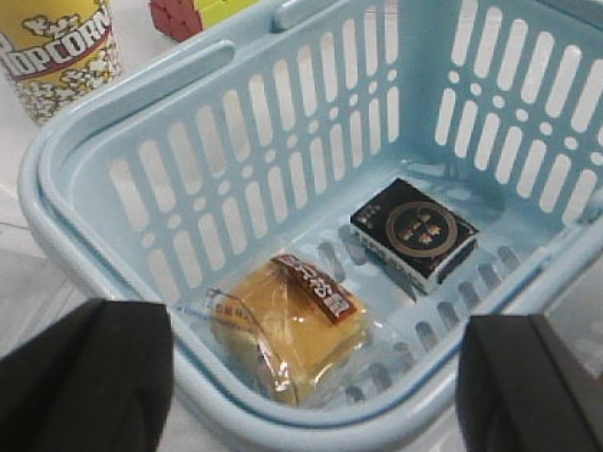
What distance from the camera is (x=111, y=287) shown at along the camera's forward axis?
0.920 ft

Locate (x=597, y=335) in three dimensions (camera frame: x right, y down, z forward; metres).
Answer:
(0.194, 0.071, 0.462)

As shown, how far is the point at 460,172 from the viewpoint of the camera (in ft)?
1.76

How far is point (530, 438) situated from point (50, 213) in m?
0.26

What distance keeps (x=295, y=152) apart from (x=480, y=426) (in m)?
0.37

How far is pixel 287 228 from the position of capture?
50.7cm

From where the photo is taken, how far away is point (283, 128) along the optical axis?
44.4 cm

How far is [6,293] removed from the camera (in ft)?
1.67

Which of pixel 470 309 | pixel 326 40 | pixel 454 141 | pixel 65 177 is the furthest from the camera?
pixel 454 141

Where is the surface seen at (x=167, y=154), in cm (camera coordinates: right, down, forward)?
(-7.4, -4.0, 38.9)

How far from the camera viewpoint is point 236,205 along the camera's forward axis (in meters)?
0.46

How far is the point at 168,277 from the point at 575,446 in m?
0.38

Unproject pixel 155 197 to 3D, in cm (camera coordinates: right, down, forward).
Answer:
(-8.2, -1.6, 40.1)

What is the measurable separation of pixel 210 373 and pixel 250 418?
0.02 metres

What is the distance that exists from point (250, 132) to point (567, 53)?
0.761 ft

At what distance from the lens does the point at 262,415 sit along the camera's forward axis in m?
0.24

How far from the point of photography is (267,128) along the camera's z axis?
1.427 feet

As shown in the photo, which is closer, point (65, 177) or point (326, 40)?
point (65, 177)

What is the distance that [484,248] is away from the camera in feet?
1.63

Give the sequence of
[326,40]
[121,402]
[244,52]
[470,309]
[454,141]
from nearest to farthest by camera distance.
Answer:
[121,402] < [244,52] < [326,40] < [470,309] < [454,141]

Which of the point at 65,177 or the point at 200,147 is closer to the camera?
the point at 65,177

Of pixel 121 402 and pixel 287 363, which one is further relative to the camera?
pixel 287 363

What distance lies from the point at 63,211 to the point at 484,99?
11.69 inches
